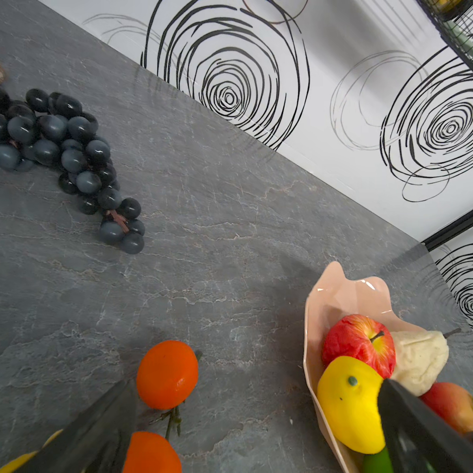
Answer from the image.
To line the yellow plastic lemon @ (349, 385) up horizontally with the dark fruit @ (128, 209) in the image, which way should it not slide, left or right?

right

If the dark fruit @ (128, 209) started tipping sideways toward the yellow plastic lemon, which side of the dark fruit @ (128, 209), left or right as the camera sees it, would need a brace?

right

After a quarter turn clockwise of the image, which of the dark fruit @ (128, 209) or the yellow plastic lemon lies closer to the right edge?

the dark fruit

